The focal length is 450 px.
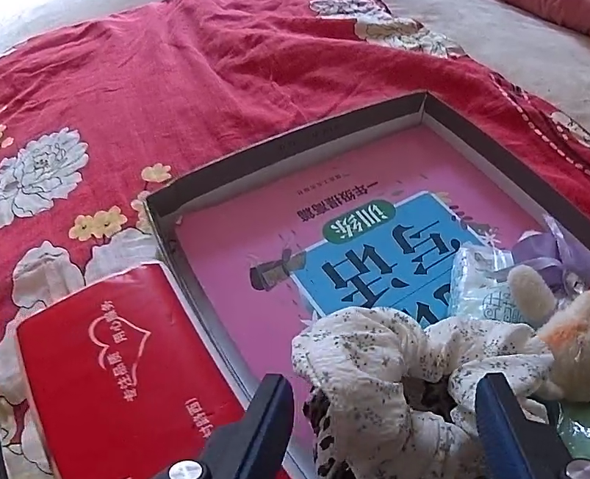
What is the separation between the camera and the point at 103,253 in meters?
0.274

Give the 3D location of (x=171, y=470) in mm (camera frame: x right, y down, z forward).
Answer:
(-27, 45, 80)

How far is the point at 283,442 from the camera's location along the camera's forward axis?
0.347 ft

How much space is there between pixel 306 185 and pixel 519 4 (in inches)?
20.80

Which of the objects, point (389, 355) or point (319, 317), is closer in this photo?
point (389, 355)

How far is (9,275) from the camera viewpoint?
0.267m

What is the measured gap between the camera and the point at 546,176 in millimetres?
303

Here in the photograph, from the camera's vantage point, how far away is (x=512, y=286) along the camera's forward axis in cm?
19.0

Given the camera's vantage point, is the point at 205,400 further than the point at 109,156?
No

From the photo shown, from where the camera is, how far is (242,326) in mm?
238

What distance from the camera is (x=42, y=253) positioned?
273mm

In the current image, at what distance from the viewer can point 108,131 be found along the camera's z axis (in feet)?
1.189

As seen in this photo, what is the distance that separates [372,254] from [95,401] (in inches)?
7.10

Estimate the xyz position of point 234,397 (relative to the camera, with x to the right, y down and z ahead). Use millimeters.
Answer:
(-21, 50, 140)

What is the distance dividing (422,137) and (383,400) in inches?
9.97

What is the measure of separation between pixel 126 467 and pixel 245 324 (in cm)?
12.6

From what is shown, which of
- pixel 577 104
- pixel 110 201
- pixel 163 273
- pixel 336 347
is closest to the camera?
pixel 336 347

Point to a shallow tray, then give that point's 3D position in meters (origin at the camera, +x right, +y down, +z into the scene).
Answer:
(312, 137), at (0.011, -0.070, 0.307)
